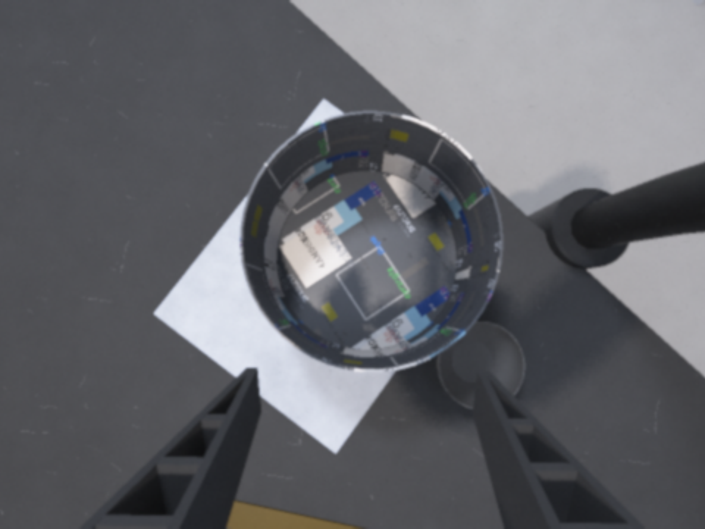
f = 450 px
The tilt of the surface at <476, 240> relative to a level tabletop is 89°.
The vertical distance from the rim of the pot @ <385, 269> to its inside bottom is 0.15 m.
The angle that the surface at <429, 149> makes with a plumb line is 0°.
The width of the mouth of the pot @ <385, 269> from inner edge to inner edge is 0.20 m.
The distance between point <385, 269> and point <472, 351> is 0.13 m.
